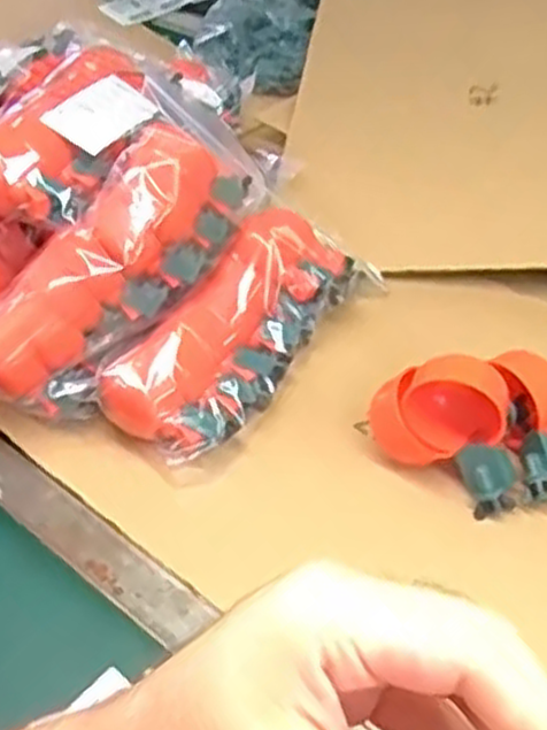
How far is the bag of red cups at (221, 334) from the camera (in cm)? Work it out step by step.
Edge pixels: (325, 236), (131, 438)
Physical size: about 21.1 cm
Size in pixels = sqrt((325 - 131)^2 + (438 - 236)^2) = 280 px
Focal length: about 880 px
Depth = focal length * physical size / size in pixels = 880 * 21.1 / 280 = 66.3 cm
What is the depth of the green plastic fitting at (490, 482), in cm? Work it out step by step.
Edge pixels: (471, 443), (500, 514)
Physical size: about 4.9 cm
Size in pixels = sqrt((500 - 471)^2 + (514 - 443)^2) = 77 px
Depth = focal length * physical size / size in pixels = 880 * 4.9 / 77 = 56.0 cm
